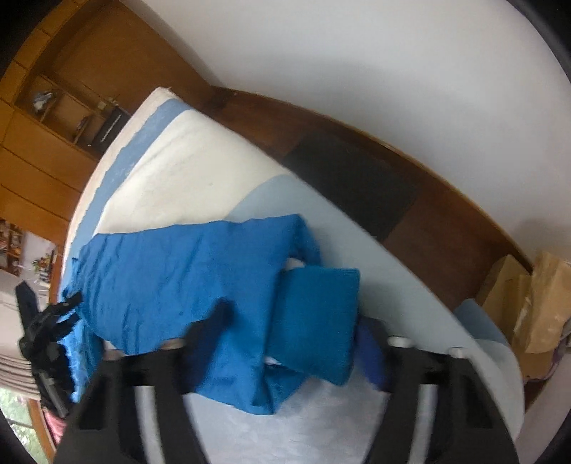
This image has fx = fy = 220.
The 3D distance between the point at [271, 87] and the point at [217, 338] comes to 154.8 cm.
The point at [385, 197] is at a depth of 83.5 cm.
Weighing the point at [271, 87] against the point at [383, 134] for camera distance, the nearer is the point at [383, 134].
In this image, the depth of the point at [272, 83] is roughly 112.0 cm.
